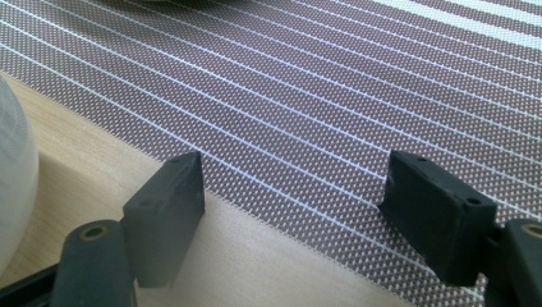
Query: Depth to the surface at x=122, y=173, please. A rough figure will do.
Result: approx. 4 inches
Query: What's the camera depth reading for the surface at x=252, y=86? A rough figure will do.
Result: approx. 5 inches
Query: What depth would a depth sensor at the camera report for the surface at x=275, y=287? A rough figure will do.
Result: approx. 4 inches
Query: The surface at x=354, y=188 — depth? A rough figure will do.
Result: approx. 4 inches
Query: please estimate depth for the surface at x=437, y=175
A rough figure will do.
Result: approx. 3 inches
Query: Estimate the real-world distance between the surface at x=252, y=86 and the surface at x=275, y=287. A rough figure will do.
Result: approx. 3 inches
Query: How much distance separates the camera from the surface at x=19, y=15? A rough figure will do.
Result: approx. 6 inches
